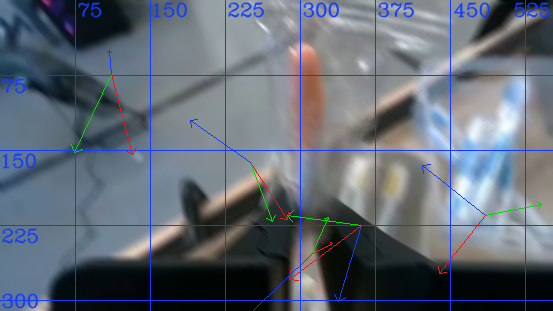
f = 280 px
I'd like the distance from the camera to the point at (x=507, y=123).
29cm.
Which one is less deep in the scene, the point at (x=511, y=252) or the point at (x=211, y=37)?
The point at (x=511, y=252).
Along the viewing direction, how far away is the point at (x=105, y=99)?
135cm.
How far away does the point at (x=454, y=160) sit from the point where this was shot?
31cm.
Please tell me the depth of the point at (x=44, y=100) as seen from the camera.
190cm.
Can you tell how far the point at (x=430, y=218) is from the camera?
24cm.
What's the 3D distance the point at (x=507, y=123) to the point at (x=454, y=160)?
6cm.
